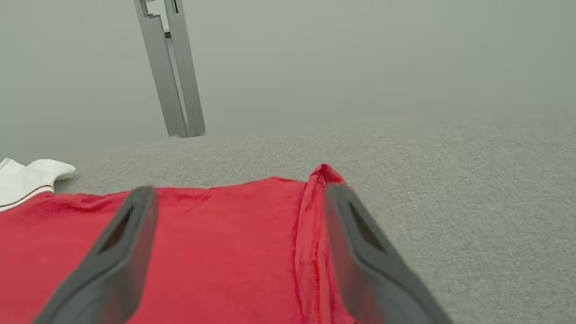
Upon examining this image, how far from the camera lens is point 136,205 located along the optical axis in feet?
0.32

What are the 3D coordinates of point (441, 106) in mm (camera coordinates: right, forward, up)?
(272, 803, 100)

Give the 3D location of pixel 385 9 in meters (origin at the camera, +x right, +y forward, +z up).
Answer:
(0.157, 0.718, 0.250)

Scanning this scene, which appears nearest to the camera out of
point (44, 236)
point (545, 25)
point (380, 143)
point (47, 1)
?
point (44, 236)

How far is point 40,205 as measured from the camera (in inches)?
13.37

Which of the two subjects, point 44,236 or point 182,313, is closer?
point 182,313

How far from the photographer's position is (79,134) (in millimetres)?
802

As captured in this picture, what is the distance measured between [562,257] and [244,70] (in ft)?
1.91

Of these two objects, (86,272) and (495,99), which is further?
(495,99)

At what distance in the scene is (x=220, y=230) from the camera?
0.31m

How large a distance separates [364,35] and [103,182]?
1.699ft

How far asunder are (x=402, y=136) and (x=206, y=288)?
0.26m

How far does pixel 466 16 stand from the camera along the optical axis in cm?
73.2

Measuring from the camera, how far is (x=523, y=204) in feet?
1.08

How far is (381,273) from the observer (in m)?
0.08

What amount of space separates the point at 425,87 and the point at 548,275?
56.2 centimetres

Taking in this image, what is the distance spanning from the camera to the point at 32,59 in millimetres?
726

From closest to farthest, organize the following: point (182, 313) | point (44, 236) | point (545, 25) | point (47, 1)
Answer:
point (182, 313)
point (44, 236)
point (47, 1)
point (545, 25)

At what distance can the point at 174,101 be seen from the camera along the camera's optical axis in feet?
2.57

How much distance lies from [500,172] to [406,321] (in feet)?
1.08

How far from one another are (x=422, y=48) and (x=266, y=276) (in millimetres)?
600

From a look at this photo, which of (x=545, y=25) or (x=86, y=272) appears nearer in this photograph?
(x=86, y=272)

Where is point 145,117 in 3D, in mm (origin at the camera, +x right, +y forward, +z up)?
(-277, 792, 88)
